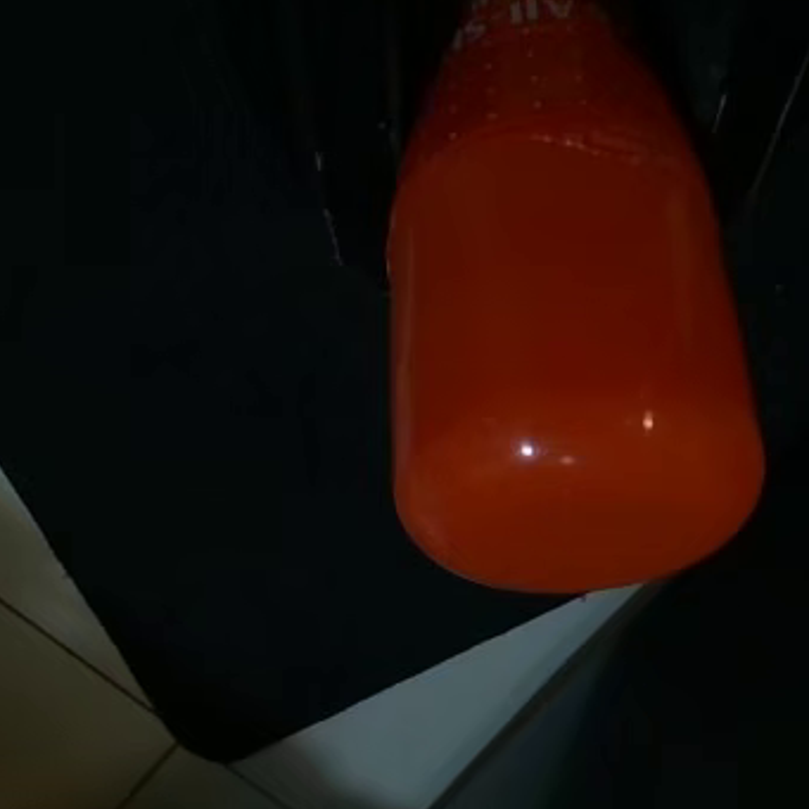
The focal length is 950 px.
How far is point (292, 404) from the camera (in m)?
0.705
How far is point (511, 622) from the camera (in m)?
0.756
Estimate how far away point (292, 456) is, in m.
0.716
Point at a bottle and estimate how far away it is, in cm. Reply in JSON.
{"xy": [580, 437], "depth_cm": 6.2}
